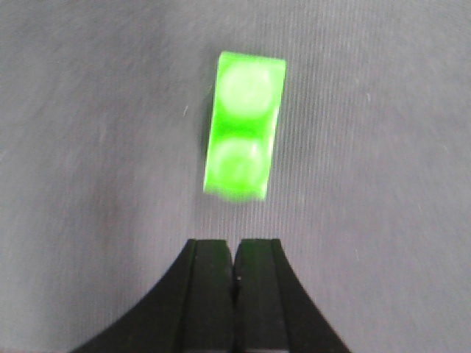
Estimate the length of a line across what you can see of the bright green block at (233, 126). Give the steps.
Physical size ≈ 3.0 cm
Endpoints: (212, 123), (274, 132)
Size in pixels = √((274 - 212)² + (132 - 123)²) = 63 px
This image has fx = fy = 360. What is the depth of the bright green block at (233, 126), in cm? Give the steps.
Depth = focal length × physical size / size in pixels = 360 × 3.0 / 63 = 17.1 cm
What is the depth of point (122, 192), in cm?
21.6
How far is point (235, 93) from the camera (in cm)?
16.9
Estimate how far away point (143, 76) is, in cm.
20.3
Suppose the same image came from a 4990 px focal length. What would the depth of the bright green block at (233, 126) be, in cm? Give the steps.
Depth = focal length × physical size / size in pixels = 4990 × 3.0 / 63 = 237.6 cm
